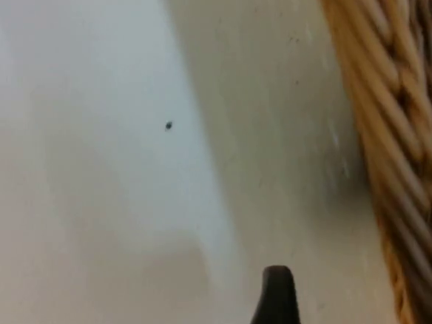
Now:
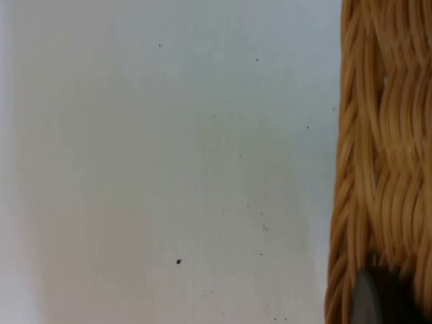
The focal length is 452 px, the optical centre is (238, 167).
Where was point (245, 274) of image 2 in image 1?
[278, 121]
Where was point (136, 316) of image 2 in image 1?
[129, 220]
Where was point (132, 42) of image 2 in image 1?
out of view
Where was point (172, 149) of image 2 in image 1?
out of view
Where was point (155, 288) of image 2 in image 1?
[145, 174]
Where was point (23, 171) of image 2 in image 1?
out of view
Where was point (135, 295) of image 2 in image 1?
[117, 192]
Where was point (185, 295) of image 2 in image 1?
[193, 174]
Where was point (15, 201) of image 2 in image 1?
out of view
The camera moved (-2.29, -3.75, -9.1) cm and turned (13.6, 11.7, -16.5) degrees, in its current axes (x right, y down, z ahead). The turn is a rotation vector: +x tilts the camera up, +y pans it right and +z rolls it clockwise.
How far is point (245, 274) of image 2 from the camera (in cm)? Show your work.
In image 1: (278, 121)
Lens distortion: small
With the camera's turn undone = (278, 121) rotated by (-13.6, -11.7, 16.5) degrees = (182, 228)
Shift in x = 182 − 245 = -63 px
Pixels from centre = 182 − 238 = -56 px
Depth = (focal length × move right − pixels from centre × move ahead) ÷ shift = (452 × (-2.29) − (-56) × (-9.1)) ÷ (-63) = (-1035.08 − 509.6) ÷ (-63) = -1544.68 ÷ (-63) = 24.5 cm
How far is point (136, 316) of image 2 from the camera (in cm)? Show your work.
In image 1: (129, 220)
Lens distortion: small
With the camera's turn undone = (129, 220) rotated by (-13.6, -11.7, 16.5) degrees = (-12, 289)
Shift in x = -12 − 136 = -148 px
Pixels from centre = -12 − 238 = -250 px
Depth = (focal length × move right − pixels from centre × move ahead) ÷ shift = (452 × (-2.29) − (-250) × (-9.1)) ÷ (-148) = (-1035.08 − 2275) ÷ (-148) = -3310.08 ÷ (-148) = 22.4 cm
